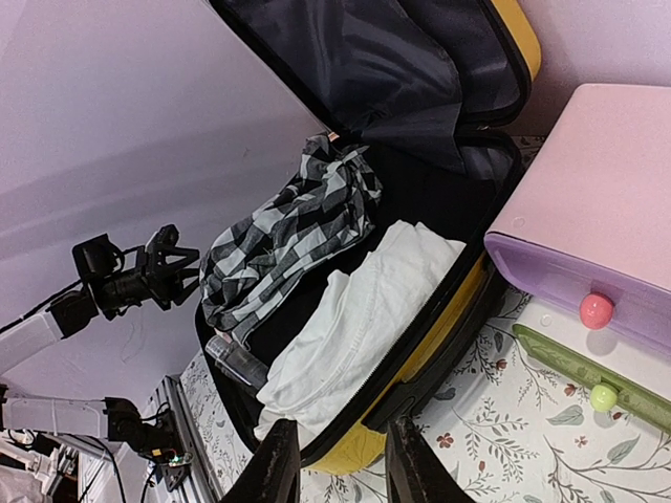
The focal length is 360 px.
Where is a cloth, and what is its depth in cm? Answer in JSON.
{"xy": [318, 217], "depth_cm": 43.4}
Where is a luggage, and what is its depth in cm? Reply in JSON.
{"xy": [411, 79], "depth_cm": 49.4}
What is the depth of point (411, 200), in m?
0.435
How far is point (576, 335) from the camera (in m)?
0.217
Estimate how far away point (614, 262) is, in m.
0.160
